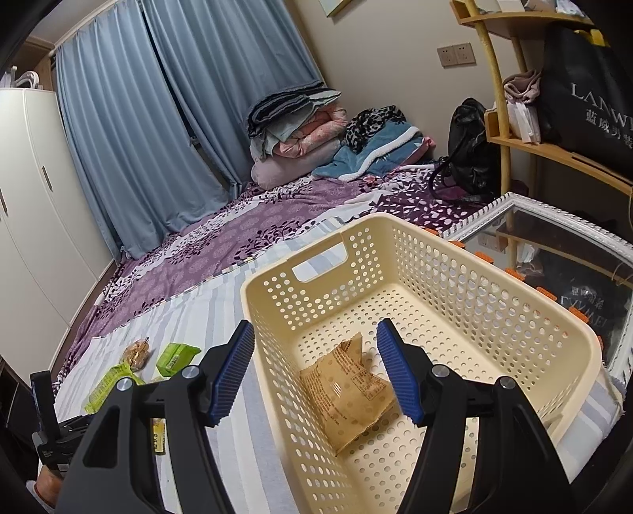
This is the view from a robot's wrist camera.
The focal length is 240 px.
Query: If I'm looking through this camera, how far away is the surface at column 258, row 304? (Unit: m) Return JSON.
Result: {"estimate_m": 0.267}
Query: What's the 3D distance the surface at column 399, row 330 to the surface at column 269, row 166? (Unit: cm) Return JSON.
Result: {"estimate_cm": 126.1}
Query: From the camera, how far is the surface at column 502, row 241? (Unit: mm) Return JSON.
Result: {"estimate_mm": 332}
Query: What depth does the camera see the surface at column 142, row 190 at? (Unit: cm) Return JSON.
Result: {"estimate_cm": 126.5}
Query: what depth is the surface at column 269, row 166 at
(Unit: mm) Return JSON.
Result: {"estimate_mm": 1300}
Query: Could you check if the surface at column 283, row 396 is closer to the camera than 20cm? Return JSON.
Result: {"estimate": true}
